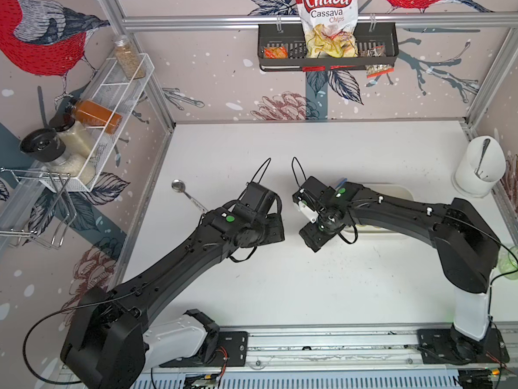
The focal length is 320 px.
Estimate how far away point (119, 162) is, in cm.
96.6
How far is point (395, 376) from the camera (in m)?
0.71
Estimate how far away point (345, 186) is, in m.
0.68
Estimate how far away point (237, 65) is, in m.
1.09
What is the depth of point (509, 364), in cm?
71.8
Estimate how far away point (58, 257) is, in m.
0.64
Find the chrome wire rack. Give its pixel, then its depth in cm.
(22, 204), 59.3 cm
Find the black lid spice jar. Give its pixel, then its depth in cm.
(48, 146), 58.4 cm
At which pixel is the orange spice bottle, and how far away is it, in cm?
(86, 112), 72.0 cm
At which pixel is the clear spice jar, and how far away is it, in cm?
(130, 56), 85.8 cm
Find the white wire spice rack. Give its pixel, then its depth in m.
(76, 162), 0.644 m
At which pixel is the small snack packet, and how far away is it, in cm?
(371, 71), 91.3 cm
